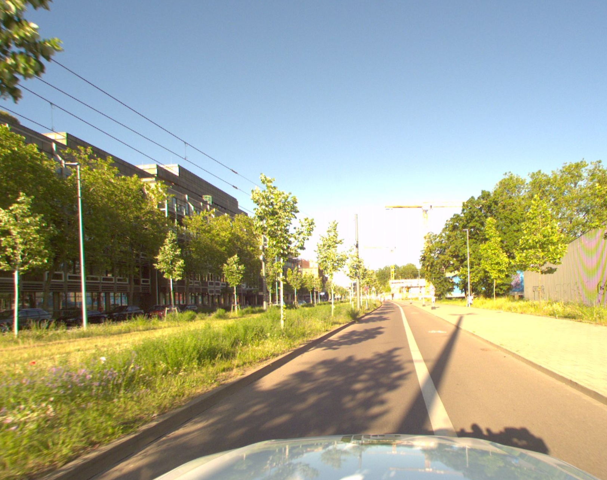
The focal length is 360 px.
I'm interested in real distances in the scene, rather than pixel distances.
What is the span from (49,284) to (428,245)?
2407 inches

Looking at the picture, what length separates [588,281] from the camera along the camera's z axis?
2658cm

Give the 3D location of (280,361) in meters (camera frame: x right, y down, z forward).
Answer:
(-0.50, 2.75, 8.24)

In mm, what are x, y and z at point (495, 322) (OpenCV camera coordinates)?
(9519, 3919, 16392)

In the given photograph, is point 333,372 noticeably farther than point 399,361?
No

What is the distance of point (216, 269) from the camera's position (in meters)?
60.4

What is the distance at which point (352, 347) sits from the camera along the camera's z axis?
1066 cm

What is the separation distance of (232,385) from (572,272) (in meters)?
35.3

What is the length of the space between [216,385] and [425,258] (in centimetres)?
6956

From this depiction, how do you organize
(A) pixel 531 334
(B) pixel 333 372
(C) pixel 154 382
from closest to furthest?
(C) pixel 154 382 → (B) pixel 333 372 → (A) pixel 531 334

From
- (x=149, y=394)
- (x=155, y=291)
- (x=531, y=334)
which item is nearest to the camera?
(x=149, y=394)

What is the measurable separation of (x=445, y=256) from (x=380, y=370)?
58.5 meters

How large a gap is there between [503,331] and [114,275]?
176 feet

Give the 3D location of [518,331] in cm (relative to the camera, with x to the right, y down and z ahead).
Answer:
(804, 330, 1224)

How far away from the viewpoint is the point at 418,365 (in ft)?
24.8

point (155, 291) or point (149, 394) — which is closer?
point (149, 394)

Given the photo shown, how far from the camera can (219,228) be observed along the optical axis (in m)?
59.4

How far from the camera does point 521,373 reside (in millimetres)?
6272

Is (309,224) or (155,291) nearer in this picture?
(309,224)

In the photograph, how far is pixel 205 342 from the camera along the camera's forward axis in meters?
8.22

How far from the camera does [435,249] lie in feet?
222

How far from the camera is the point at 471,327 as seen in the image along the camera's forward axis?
49.5 feet

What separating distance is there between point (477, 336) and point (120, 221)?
4865 centimetres
